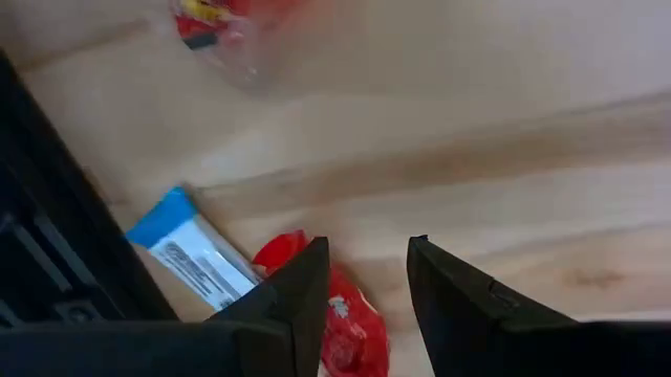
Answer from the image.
The red candy at pixel x=354, y=317 and the spot at pixel x=305, y=17 are 10.7 cm apart.
As for the spot at pixel x=603, y=316 and the spot at pixel x=305, y=17, the farther away is the spot at pixel x=603, y=316.
The distance between the camera and the red candy at pixel x=354, y=317 comes out to 13.2 cm.
The z-distance from the camera to the spot at pixel x=88, y=68 is 11.6 cm.
The spot at pixel x=263, y=305 and the spot at pixel x=287, y=67 differ in depth, and the closer of them is the spot at pixel x=263, y=305.
Taking depth into account, the spot at pixel x=287, y=67 and the spot at pixel x=263, y=305 are 7.5 cm apart.
The spot at pixel x=231, y=280 lies at roughly 14.0 cm from the camera.
